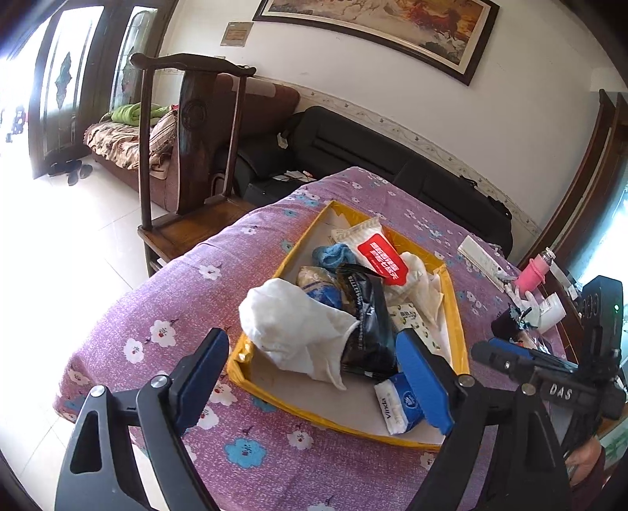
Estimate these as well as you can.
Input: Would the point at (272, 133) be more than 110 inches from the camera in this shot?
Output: Nope
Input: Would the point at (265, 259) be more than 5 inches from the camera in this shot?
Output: Yep
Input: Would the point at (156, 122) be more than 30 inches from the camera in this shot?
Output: Yep
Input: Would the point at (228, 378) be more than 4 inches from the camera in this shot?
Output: Yep
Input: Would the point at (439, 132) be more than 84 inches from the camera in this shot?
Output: Nope
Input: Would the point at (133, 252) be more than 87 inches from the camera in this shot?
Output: Nope
